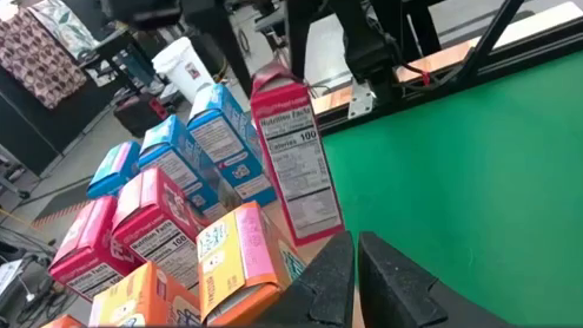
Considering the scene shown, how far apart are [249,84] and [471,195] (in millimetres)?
345

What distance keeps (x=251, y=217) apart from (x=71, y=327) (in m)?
0.13

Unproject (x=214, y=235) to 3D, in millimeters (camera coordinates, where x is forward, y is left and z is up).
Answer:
(208, 41, -39)

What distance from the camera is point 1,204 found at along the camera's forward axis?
4581mm

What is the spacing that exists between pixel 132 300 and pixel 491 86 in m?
0.62

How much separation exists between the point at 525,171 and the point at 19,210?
531.7 centimetres

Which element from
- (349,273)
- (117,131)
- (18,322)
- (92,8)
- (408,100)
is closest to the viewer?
(349,273)

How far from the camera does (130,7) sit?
0.818 ft

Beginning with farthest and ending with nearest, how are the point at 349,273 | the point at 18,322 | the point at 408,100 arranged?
the point at 18,322
the point at 408,100
the point at 349,273

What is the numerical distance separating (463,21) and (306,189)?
2802 millimetres

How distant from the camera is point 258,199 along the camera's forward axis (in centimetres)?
42.4

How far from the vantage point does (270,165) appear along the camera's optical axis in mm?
283

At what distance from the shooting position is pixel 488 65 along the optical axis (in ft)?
2.10

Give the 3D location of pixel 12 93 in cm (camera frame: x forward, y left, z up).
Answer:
(512.0, 352.1, 88.0)

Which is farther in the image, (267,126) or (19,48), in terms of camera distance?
(19,48)

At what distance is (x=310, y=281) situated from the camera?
7.2cm

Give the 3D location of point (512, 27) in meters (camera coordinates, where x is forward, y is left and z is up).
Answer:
(0.713, -0.428, 0.263)

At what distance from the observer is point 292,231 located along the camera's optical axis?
1.007ft

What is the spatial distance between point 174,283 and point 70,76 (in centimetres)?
649.6

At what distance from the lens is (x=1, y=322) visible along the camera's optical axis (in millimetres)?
2687

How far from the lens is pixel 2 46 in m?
5.16

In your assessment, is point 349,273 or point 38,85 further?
point 38,85

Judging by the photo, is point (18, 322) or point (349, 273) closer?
point (349, 273)
